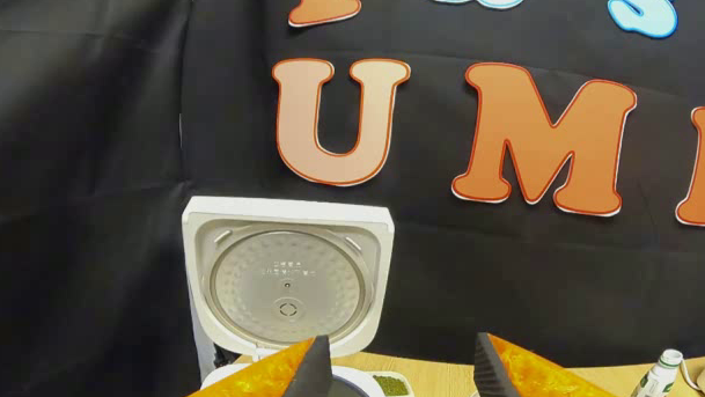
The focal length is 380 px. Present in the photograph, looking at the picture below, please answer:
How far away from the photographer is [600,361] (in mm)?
650

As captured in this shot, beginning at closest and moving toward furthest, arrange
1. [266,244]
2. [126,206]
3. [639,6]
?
[266,244] → [639,6] → [126,206]

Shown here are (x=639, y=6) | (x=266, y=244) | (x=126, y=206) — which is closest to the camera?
(x=266, y=244)

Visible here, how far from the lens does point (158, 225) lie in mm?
899

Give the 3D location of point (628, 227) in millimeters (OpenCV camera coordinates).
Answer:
(554, 70, 597)

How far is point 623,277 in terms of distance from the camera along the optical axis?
24.13 inches

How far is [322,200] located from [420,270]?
0.283 meters

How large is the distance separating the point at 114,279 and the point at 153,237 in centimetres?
17.9

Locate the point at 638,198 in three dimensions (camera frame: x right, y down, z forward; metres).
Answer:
(0.570, 0.002, 0.582)

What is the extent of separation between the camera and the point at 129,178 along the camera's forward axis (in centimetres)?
78.8

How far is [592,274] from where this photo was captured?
637mm

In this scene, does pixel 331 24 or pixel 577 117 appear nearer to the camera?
pixel 577 117

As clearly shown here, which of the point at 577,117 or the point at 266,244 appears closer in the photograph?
the point at 266,244

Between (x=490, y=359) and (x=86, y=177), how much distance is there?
0.845 m

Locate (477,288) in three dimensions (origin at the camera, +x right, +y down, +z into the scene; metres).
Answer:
(0.261, 0.220, 0.731)

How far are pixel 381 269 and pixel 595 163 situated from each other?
0.499m

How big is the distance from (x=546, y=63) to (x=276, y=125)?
2.065ft

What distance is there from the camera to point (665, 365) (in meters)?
0.352

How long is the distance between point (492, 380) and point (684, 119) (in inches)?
31.14

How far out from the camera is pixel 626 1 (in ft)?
1.684

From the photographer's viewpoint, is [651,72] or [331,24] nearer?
[651,72]

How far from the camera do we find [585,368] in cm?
62.0

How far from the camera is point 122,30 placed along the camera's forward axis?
2.181ft
